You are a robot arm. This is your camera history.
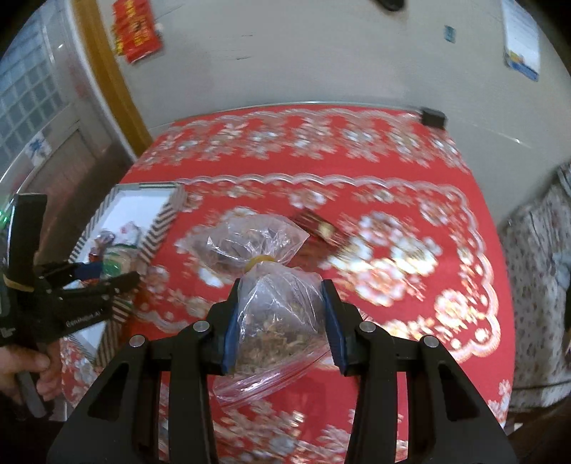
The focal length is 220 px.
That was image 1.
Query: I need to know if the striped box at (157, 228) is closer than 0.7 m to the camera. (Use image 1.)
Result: yes
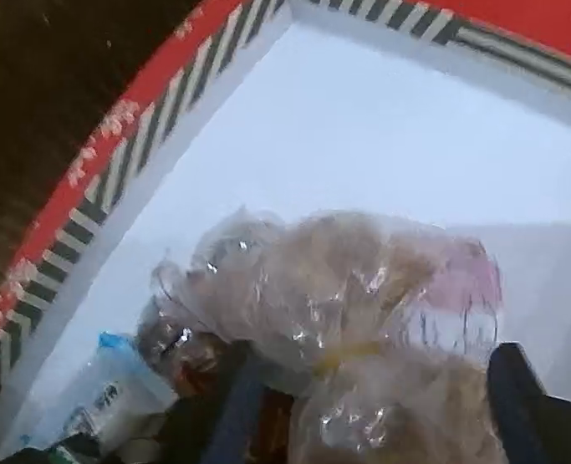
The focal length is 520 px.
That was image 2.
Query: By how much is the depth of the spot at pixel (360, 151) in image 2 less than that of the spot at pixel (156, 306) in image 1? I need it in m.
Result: 0.036 m
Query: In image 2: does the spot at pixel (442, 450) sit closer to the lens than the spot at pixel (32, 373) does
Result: yes
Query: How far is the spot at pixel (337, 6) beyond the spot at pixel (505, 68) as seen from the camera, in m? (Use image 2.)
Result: 0.041 m
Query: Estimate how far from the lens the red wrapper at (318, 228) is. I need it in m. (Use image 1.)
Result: 0.277 m
